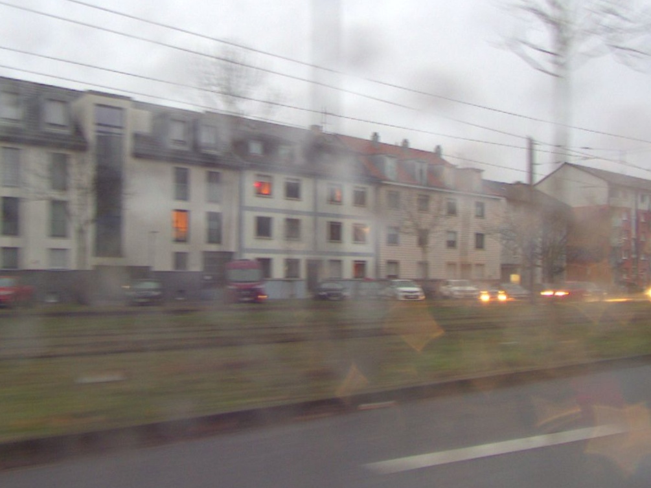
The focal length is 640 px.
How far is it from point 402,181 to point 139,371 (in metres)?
53.3

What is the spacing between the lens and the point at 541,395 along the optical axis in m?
7.97

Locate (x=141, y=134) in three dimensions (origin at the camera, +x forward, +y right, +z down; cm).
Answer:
(4187, -1238, -711)

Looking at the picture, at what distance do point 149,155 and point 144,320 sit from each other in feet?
92.4

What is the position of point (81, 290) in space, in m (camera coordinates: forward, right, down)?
(28.46, -11.39, 2.05)

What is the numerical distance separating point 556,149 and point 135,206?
32.8m

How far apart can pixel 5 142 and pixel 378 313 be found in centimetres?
2634

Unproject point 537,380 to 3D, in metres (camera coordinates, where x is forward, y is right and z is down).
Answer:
(8.97, 2.80, 1.77)

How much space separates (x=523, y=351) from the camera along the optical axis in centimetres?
1016

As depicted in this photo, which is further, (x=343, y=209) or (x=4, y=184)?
(x=343, y=209)

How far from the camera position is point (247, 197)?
155 ft

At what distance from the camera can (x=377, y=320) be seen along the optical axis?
56.3ft

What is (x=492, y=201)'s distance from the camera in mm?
69275

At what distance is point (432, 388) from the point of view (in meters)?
7.99

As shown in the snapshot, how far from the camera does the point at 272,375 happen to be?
7.29 metres

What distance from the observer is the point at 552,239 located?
12.5m

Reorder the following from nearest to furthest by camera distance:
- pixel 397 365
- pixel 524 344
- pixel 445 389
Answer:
pixel 445 389
pixel 397 365
pixel 524 344

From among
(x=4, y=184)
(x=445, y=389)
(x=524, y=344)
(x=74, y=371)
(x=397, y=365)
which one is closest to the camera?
(x=74, y=371)

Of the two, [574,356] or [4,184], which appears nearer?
[574,356]

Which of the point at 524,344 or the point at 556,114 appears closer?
the point at 524,344

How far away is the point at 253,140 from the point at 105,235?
579 inches

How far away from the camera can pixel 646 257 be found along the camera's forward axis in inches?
2912

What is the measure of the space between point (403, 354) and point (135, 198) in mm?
34338
